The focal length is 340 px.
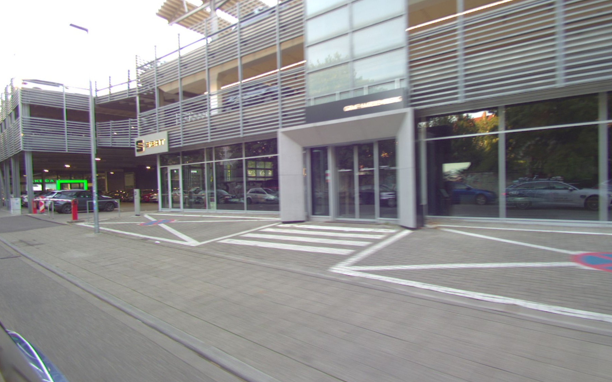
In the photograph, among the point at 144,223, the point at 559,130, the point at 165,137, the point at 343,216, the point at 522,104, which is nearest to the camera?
the point at 559,130

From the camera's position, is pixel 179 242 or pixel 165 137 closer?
pixel 179 242

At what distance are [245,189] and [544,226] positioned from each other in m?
10.9

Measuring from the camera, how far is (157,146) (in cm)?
1741

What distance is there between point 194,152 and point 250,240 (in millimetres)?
11317

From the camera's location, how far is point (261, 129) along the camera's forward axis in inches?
520

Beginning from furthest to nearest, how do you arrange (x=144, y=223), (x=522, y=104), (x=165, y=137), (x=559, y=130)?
(x=165, y=137) → (x=144, y=223) → (x=522, y=104) → (x=559, y=130)

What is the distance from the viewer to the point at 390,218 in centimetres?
986

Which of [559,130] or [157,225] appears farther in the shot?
[157,225]

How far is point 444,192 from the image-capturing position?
39.8 ft

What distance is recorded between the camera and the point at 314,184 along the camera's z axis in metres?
11.5

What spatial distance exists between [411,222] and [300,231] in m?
3.08

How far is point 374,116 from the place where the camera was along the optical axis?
9133 mm

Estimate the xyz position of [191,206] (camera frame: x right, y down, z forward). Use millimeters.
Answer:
(-6836, 915, 20213)

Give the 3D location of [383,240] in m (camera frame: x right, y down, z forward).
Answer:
(1.77, 1.10, 7.73)

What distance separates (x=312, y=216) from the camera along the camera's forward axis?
11.5 metres

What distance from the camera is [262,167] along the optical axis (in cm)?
3224

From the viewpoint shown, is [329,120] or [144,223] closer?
[329,120]

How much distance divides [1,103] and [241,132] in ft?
88.6

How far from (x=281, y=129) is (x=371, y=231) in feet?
18.3

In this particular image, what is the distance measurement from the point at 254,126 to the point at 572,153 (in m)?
19.2

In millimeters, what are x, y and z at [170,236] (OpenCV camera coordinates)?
(-4214, 1386, 10550)

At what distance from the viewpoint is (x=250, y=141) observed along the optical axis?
14.7 meters
